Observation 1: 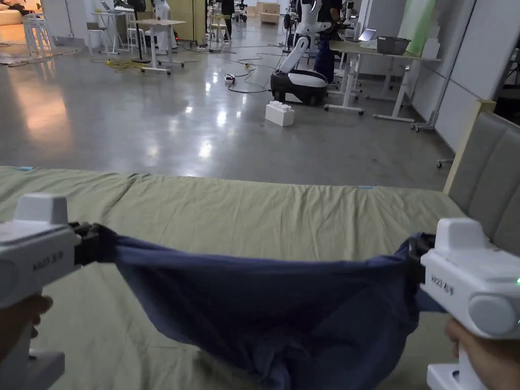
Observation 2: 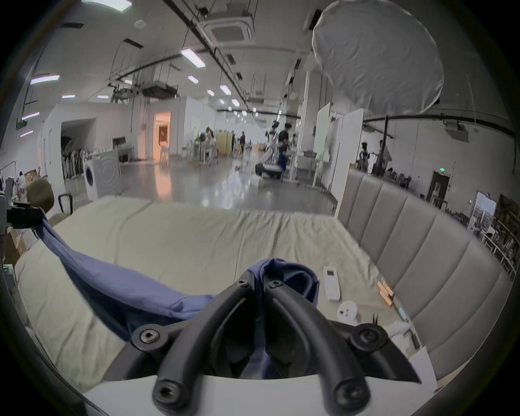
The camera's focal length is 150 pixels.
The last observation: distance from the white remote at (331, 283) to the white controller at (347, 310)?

Estimated: 0.13 m.

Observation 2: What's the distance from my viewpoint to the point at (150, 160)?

Close to 5.72 m.

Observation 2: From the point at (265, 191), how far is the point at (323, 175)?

Looks like 1.87 m.

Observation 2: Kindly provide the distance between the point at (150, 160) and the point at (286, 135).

Close to 6.15 m.

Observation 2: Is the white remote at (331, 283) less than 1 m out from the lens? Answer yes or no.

yes

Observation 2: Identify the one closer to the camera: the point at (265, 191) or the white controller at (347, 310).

Closer: the white controller at (347, 310)

